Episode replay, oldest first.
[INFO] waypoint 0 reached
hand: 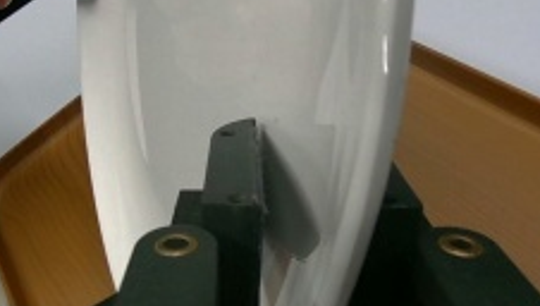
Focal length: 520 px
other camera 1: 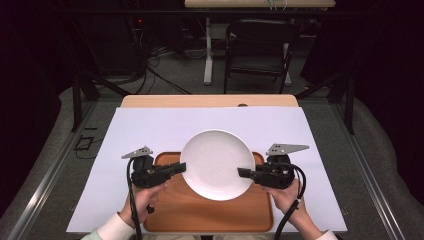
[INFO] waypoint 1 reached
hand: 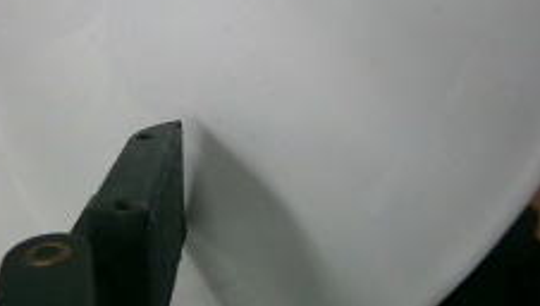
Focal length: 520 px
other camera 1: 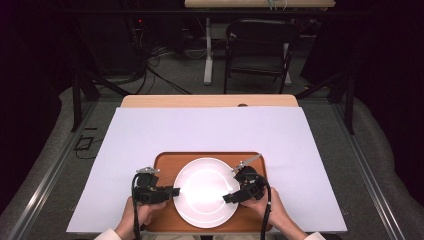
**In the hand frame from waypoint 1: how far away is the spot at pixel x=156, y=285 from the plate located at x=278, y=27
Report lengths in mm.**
47

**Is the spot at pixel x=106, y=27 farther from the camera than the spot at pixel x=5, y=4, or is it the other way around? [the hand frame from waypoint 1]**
spot at pixel x=5, y=4

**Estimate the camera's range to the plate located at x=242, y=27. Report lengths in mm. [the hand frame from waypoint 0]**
127

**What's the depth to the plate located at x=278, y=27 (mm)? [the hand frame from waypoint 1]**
90

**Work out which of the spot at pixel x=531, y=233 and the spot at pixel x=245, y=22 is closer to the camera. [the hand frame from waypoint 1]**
spot at pixel x=531, y=233

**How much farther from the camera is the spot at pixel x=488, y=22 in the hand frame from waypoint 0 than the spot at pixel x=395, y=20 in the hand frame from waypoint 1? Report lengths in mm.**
238

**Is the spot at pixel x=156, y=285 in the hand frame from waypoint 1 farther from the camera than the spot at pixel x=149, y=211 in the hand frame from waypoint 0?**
No.

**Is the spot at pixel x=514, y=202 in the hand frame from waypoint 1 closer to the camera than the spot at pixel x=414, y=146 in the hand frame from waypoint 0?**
Yes.

